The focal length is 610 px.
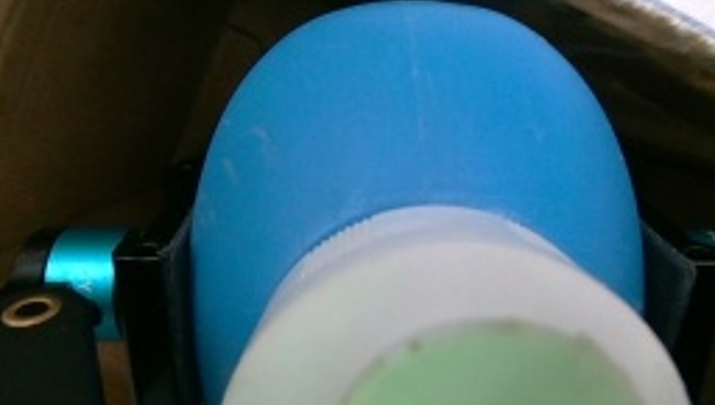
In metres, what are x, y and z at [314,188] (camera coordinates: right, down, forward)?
(-0.006, -0.002, 0.077)

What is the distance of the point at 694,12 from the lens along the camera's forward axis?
0.746ft

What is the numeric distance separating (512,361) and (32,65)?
103 mm

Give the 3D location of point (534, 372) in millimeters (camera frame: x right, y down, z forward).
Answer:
(16, 16, 56)

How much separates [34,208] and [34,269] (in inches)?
2.54

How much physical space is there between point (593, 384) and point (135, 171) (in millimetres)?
173

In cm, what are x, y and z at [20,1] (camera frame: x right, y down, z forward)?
(-5.8, -3.5, 10.1)

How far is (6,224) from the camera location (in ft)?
0.424

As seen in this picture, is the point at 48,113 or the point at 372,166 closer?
the point at 372,166

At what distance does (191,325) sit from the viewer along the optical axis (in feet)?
0.287

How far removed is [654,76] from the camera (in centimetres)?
9.2

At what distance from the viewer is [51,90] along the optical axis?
0.123 meters

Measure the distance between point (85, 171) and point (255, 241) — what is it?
9.9 cm

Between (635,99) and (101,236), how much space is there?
0.262 feet

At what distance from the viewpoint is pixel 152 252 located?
82mm

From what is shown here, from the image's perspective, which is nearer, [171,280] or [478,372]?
[478,372]

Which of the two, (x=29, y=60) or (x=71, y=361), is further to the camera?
(x=29, y=60)

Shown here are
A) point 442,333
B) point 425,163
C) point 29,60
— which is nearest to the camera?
point 442,333

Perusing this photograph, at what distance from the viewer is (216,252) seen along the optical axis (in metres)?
0.083

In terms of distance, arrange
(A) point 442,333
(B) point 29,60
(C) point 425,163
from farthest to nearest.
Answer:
(B) point 29,60
(C) point 425,163
(A) point 442,333

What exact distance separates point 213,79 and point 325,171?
169 mm

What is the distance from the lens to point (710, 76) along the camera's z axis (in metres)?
0.078

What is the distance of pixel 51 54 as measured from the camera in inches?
4.63
